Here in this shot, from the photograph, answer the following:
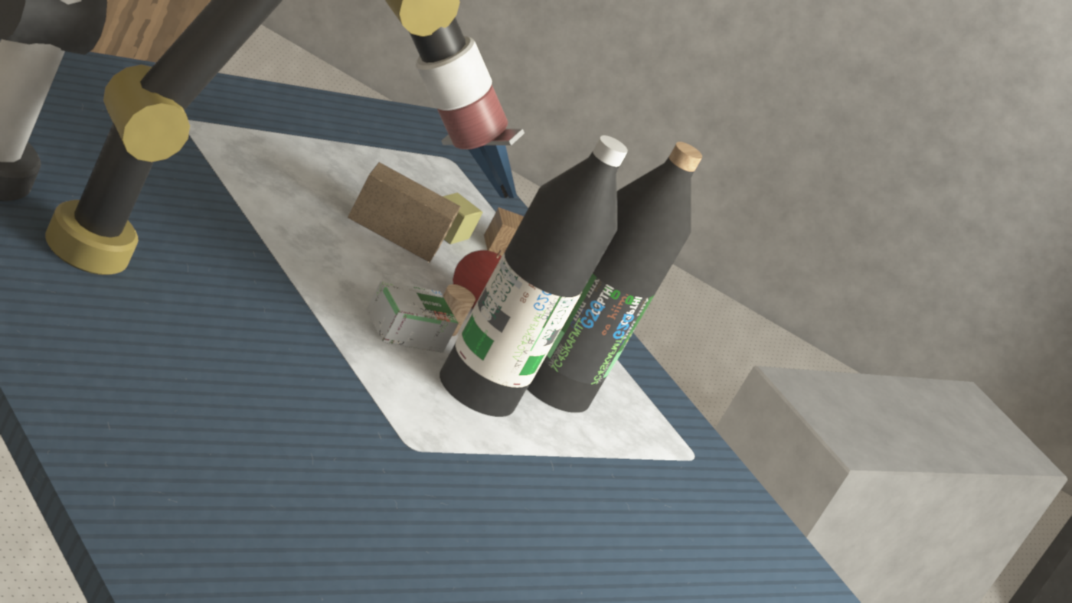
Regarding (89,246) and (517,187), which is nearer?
(89,246)

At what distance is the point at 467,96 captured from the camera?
7.263 ft

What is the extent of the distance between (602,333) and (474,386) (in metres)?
0.152

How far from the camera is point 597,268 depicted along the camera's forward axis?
2.230 m

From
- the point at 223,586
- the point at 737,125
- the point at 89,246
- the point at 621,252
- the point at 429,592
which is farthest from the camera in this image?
the point at 737,125

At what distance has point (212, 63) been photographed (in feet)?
6.620

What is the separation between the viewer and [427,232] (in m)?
2.429

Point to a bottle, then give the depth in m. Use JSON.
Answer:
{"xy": [536, 285], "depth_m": 2.144}

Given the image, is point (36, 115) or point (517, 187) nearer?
point (36, 115)

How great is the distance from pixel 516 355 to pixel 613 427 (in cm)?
19.1

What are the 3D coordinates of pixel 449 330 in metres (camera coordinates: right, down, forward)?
(-0.091, 0.030, 2.266)

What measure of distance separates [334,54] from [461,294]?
2.936 m

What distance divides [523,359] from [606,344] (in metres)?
0.116

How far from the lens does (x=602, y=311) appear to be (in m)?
2.241

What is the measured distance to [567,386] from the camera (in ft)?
7.487

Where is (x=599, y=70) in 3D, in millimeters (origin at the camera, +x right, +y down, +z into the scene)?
(148, -536, 5007)

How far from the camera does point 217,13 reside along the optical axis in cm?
200.3

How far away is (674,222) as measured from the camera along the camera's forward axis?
7.230 feet
